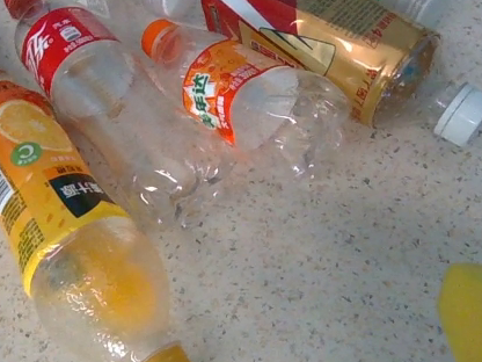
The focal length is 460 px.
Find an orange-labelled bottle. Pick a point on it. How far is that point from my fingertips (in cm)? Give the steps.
Where the fingertips would meet: pixel (213, 288), depth ≈ 9.3 cm
Orange-labelled bottle: pixel (55, 208), depth ≈ 22.2 cm
Forward = object depth − fingertip depth = 22.2 − 9.3 = 12.9 cm
Right of the fingertips ≈ -7.6 cm
Down from the fingertips ≈ 0.9 cm
Total distance = √(forward² + right² + down²) = √(12.9² + (-7.6)² + 0.9²) = 15.0 cm
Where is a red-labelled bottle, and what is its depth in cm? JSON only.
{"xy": [101, 103], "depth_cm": 26.7}
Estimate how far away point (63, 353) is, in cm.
24.2
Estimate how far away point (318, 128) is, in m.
0.235
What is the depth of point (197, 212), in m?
0.272
